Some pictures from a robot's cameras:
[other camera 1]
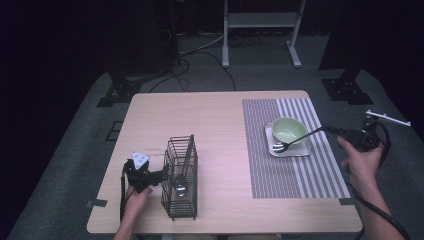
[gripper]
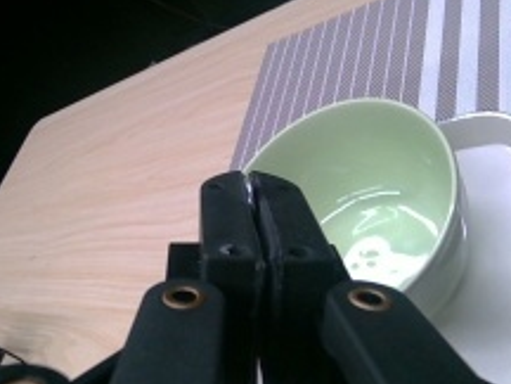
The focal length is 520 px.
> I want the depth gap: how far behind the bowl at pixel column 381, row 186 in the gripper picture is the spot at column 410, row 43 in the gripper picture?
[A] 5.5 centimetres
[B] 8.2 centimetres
[B]
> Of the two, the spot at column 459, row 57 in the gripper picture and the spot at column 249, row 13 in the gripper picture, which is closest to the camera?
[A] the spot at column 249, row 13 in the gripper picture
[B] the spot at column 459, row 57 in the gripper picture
[B]
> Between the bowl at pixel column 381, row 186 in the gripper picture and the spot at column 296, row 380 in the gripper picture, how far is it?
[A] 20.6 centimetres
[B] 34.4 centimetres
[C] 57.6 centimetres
[A]
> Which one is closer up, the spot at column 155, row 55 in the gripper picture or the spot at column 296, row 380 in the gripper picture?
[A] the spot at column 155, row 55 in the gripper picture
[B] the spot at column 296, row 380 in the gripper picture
[B]
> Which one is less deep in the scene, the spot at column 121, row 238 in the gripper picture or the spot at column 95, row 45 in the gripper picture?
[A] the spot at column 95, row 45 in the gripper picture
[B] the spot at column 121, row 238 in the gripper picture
[B]
